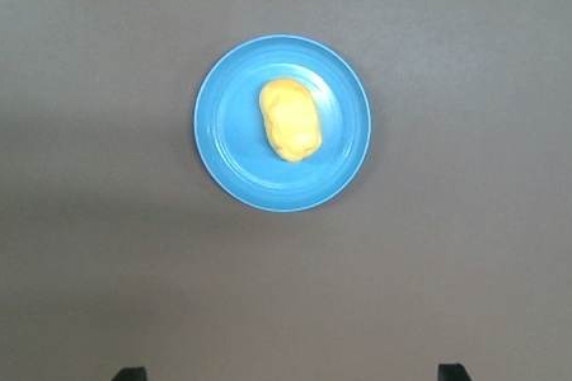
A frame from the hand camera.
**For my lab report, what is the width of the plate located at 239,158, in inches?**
about 7.7 inches

